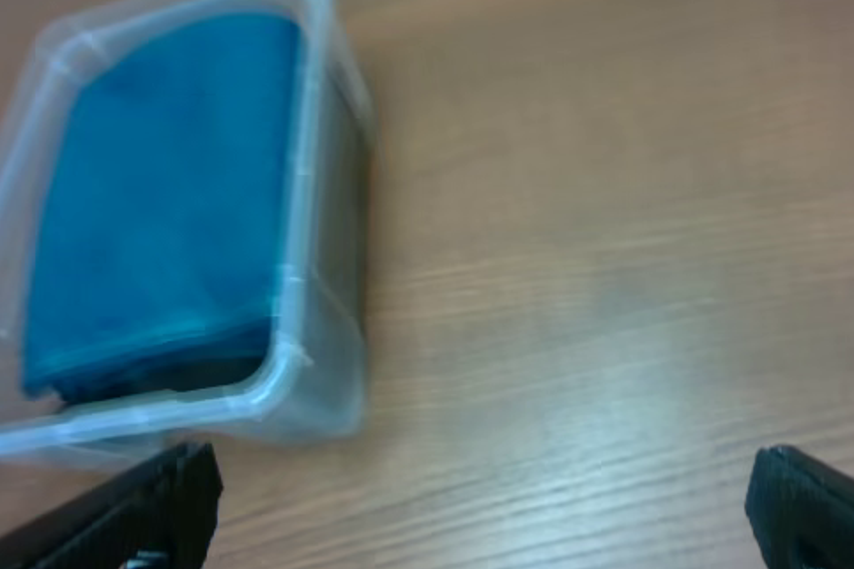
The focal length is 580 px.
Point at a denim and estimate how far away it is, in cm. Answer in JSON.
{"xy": [160, 239], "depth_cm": 39.4}
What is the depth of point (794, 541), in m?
0.083
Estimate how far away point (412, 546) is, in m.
0.373
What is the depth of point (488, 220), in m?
0.484
